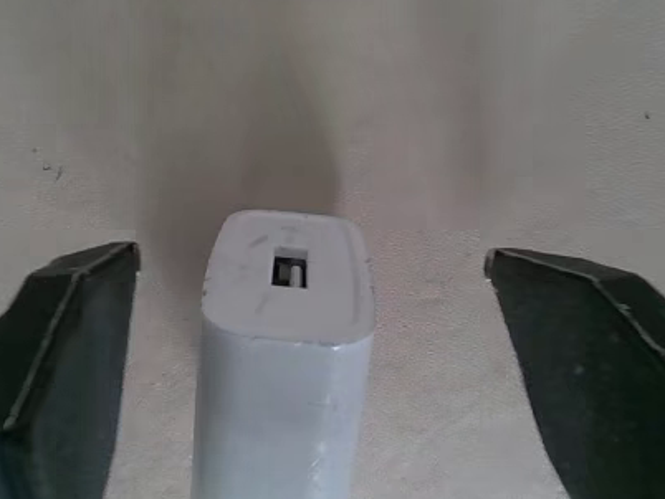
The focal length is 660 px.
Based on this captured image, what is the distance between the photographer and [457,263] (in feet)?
0.417

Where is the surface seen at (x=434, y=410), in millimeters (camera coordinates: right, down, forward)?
(20, 32, 135)

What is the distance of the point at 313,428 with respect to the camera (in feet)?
0.285

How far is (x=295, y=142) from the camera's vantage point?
4.61 inches

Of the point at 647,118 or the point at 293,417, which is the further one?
the point at 647,118

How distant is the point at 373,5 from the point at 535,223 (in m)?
0.050

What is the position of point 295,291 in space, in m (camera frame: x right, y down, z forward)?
(-0.005, 0.006, 0.090)

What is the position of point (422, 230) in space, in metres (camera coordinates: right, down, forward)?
(0.016, -0.004, 0.124)

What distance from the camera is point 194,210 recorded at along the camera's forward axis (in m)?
0.121

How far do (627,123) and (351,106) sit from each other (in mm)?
49

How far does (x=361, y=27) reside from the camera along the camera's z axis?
0.111 metres

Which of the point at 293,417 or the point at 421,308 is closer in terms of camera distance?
the point at 293,417

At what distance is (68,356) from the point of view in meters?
0.068

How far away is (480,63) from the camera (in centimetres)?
11.4

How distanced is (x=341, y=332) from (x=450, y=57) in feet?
0.183

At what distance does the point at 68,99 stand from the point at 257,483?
0.238ft

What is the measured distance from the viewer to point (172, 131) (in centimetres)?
11.5

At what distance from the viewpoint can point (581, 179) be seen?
0.124 meters

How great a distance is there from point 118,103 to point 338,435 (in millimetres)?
68

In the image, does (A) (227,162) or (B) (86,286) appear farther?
(A) (227,162)

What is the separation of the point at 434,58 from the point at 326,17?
2.0cm
